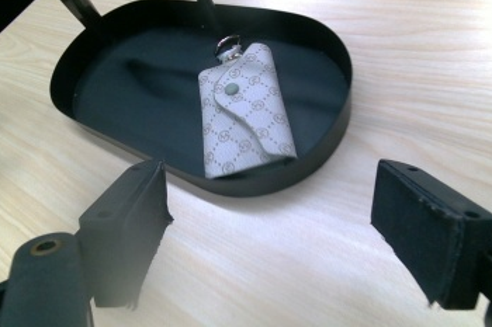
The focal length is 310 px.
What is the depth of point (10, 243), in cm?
25.3
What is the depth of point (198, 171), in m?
0.231
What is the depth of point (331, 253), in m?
0.180
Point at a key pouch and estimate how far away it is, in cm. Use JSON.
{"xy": [248, 108], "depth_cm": 21.0}
